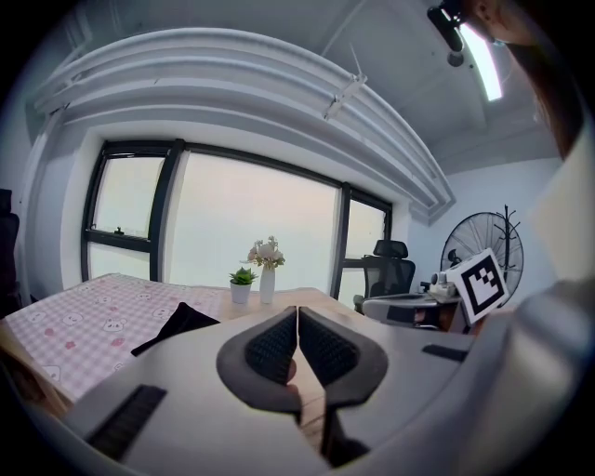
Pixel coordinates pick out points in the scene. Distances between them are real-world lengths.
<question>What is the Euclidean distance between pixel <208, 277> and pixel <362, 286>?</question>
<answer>68 in</answer>
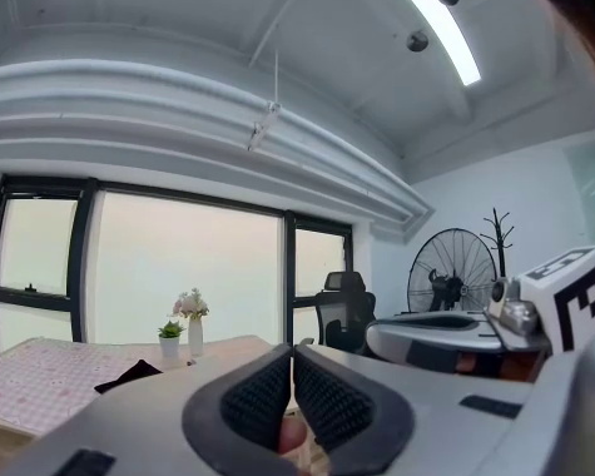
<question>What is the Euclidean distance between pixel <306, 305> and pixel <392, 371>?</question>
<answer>74 in</answer>
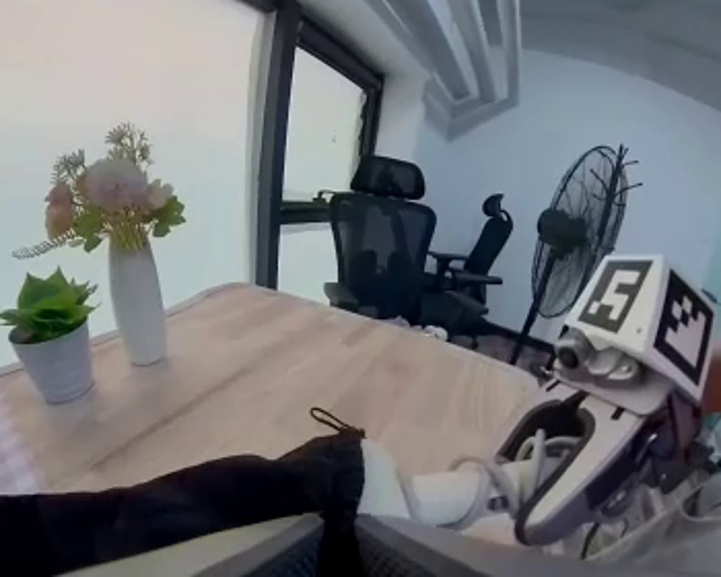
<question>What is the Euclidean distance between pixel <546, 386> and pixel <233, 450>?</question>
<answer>12 in</answer>
